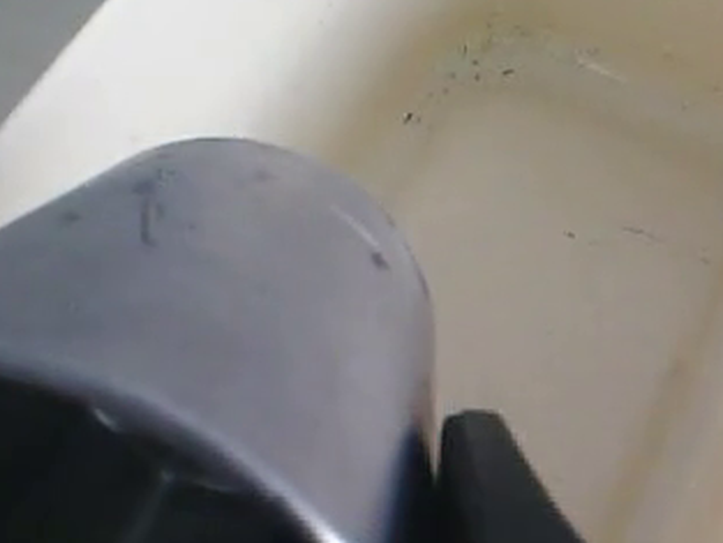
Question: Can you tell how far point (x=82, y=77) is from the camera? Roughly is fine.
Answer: 26 centimeters

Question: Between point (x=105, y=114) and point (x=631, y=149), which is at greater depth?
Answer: Point (x=631, y=149)

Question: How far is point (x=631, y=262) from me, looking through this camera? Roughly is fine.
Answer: 37 centimeters

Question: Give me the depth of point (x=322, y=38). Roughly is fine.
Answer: 35 centimeters

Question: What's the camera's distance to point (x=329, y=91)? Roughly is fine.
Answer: 36 centimeters

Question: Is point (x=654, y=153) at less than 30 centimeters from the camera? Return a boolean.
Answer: False

